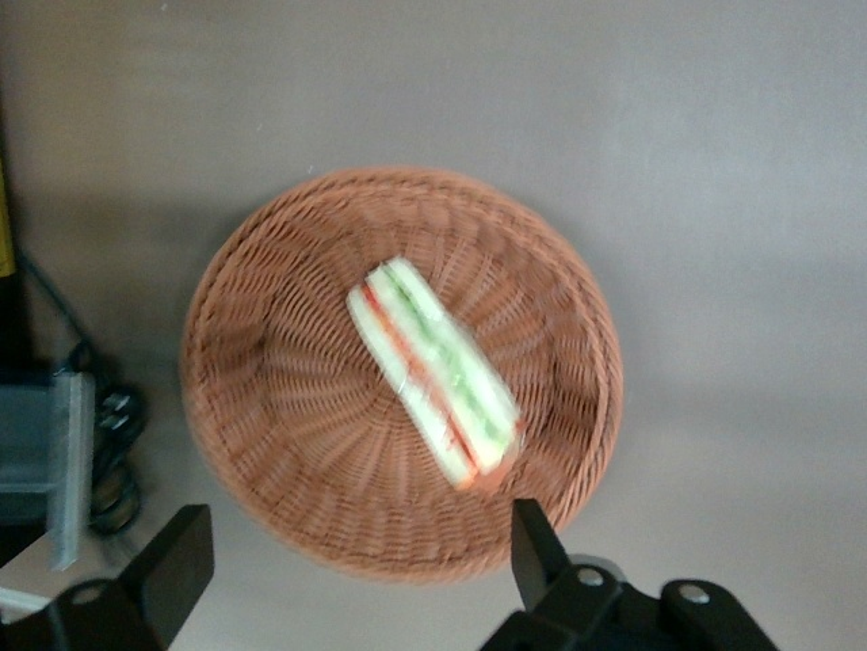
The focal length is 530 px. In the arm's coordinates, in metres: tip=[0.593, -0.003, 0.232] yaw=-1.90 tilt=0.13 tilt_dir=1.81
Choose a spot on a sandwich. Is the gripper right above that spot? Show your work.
Sandwich: at (434, 373)
Spot straight below the gripper: (439, 371)
Offset right in the image ≈ -0.003 m
Offset up in the image ≈ -0.002 m
Image right, in the arm's axes = (cos(yaw), sin(yaw)) = (cos(-1.90), sin(-1.90)) = (-0.323, -0.946)
Image up, in the arm's axes = (-sin(yaw), cos(yaw)) = (0.946, -0.323)
Move = offset right × image right + offset up × image up = -0.003 × (-0.323, -0.946) + (-0.002) × (0.946, -0.323) = (-0.001, 0.003) m
Target = tip + move = (0.593, -0.003) + (-0.001, 0.003) = (0.592, 0.000) m
Length of the move = √((-0.001)² + 0.003²) = 0.003 m
Lined up (within 0.02 m)? 0.003 < 0.02, so yes
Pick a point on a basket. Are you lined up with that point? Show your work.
Basket: at (272, 408)
Spot straight below the gripper: (439, 371)
Offset right in the image ≈ -0.136 m
Offset up in the image ≈ -0.060 m
Image right, in the arm's axes = (cos(yaw), sin(yaw)) = (cos(-1.90), sin(-1.90)) = (-0.323, -0.946)
Image up, in the arm's axes = (-sin(yaw), cos(yaw)) = (0.946, -0.323)
Move = offset right × image right + offset up × image up = -0.136 × (-0.323, -0.946) + (-0.060) × (0.946, -0.323) = (-0.013, 0.148) m
Target = tip + move = (0.593, -0.003) + (-0.013, 0.148) = (0.580, 0.145) m
Length of the move = √((-0.013)² + 0.148²) = 0.149 m
Lined up (within 0.02 m)? 0.149 ≥ 0.02, so no
